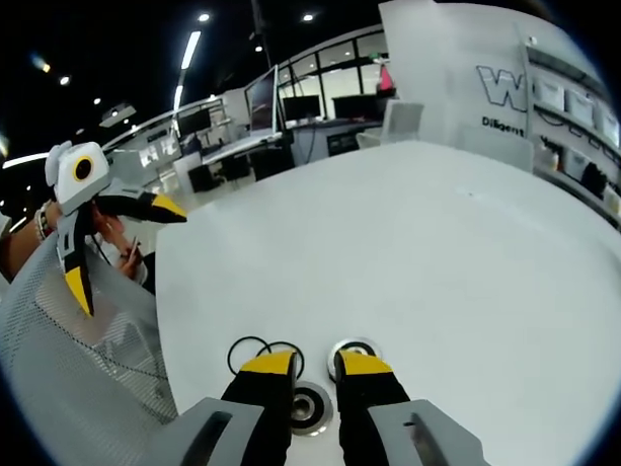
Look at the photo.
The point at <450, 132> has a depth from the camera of 70.5 inches.
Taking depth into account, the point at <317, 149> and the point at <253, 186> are 66.6 inches apart.
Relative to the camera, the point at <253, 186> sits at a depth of 22.5 inches.
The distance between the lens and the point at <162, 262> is 12.5 inches.
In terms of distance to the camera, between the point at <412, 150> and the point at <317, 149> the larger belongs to the point at <317, 149>.
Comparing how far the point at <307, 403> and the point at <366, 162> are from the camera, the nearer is the point at <307, 403>.
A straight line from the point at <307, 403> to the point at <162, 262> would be 13.6 inches long.
